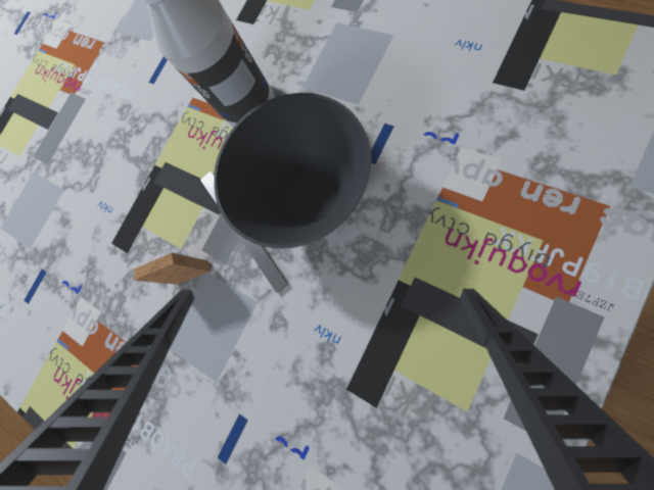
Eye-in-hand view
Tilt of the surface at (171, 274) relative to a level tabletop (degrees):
90
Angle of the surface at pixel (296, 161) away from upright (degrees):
32
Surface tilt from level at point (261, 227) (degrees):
62
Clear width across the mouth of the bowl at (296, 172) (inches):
4.8
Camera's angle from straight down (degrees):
18
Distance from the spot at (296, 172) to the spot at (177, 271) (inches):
5.7
